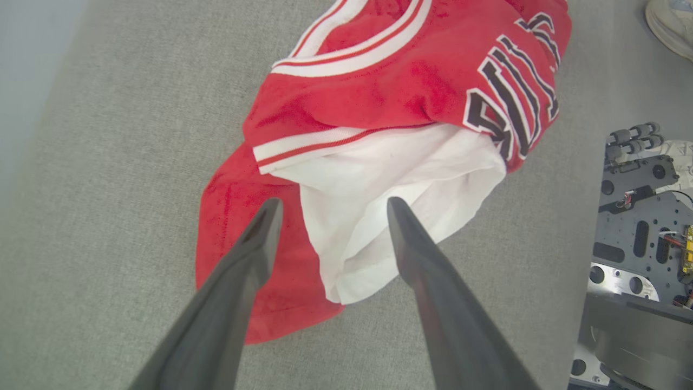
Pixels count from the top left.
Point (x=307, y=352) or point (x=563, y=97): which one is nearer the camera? Point (x=307, y=352)
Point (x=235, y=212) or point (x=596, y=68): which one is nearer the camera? Point (x=235, y=212)
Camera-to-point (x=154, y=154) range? 20.8 cm
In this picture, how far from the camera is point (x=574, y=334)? 19.4 cm
